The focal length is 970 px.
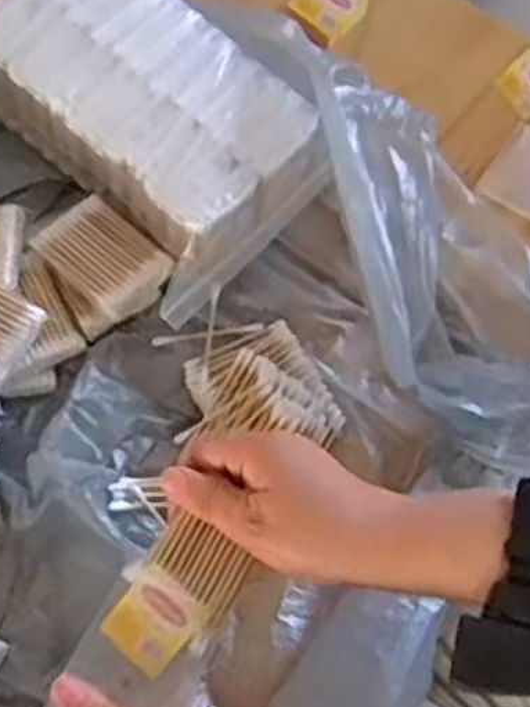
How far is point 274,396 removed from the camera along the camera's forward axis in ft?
1.953

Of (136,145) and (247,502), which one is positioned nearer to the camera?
(247,502)

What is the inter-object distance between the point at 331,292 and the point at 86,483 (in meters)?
0.203

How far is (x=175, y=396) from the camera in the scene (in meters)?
0.613

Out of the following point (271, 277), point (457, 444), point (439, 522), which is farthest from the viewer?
point (271, 277)

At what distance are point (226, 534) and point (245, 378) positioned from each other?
132 mm

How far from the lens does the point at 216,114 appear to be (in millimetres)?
604

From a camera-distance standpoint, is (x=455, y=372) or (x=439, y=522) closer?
(x=439, y=522)

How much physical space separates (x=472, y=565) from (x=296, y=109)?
313 mm

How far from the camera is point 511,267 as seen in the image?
0.628 metres

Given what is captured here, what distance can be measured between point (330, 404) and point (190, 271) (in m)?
0.120

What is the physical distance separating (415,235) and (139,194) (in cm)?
17.1

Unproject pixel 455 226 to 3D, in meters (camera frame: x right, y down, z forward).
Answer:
(0.127, -0.084, 0.651)

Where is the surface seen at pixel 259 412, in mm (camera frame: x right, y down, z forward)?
(-3, 36, 591)

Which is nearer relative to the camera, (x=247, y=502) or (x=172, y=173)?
(x=247, y=502)

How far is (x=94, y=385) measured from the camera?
0.594 meters

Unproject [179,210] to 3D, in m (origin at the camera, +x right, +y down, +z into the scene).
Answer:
(-0.051, -0.084, 0.584)

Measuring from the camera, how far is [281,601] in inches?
22.20

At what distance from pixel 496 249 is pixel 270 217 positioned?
0.505 ft

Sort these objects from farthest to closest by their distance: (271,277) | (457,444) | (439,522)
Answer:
(271,277) > (457,444) > (439,522)

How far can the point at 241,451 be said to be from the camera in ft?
1.639

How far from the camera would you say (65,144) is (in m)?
0.620

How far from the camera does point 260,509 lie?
480 millimetres
